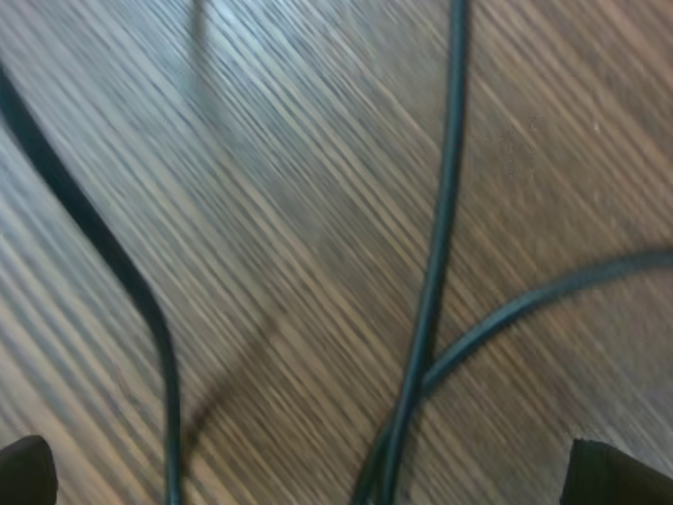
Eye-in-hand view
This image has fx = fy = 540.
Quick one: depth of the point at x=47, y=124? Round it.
Approximately 12 centimetres.
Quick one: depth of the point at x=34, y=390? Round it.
Approximately 12 centimetres.
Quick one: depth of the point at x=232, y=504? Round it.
Approximately 11 centimetres.
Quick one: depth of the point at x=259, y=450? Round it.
Approximately 11 centimetres.
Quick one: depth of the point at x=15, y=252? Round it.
Approximately 12 centimetres.
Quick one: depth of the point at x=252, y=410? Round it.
Approximately 11 centimetres.
